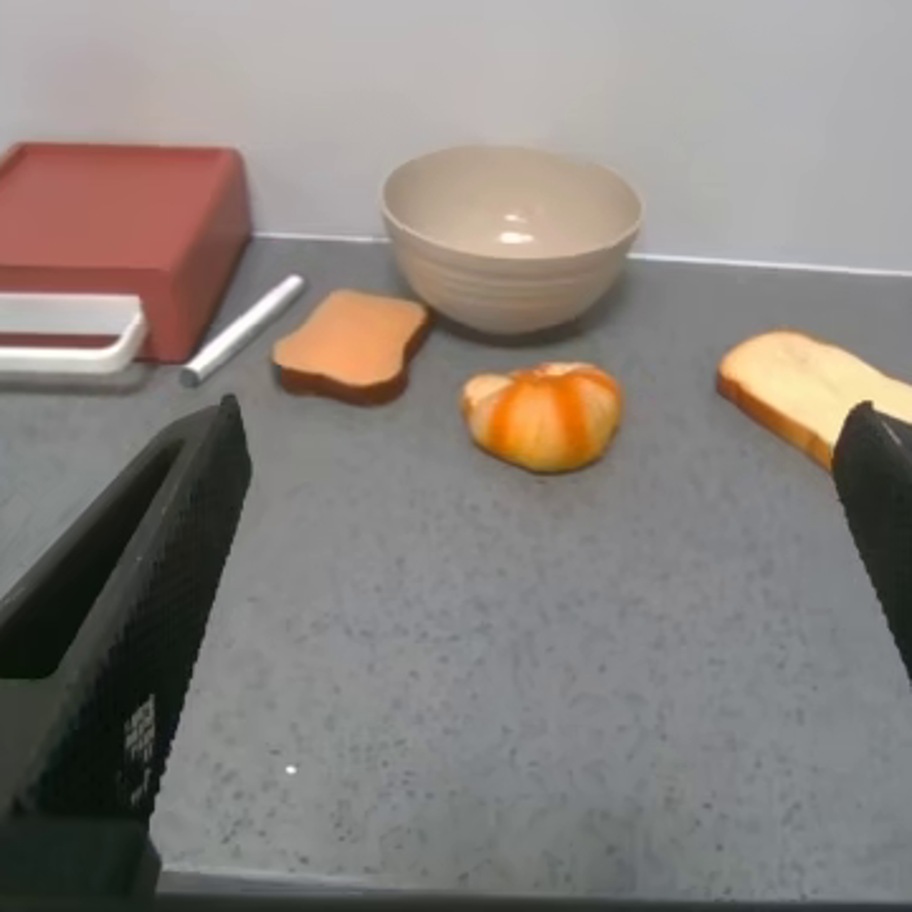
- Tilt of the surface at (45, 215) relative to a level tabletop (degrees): 0
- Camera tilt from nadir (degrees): 49
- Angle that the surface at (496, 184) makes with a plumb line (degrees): 29
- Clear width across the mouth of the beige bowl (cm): 18.7
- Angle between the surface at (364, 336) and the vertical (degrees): 89
